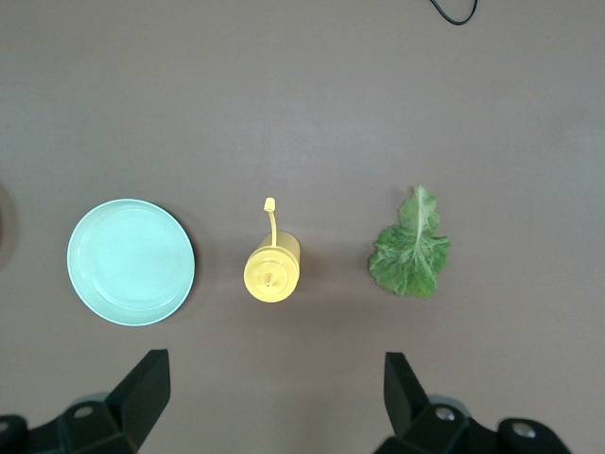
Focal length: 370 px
### L/R offset to the limp green lettuce leaf from the tips? (in mm) No need to be exact.
right 172 millimetres

### What forward distance along the tool axis separates the fingertips from the limp green lettuce leaf? (in mm) No need to be exact.
389 millimetres

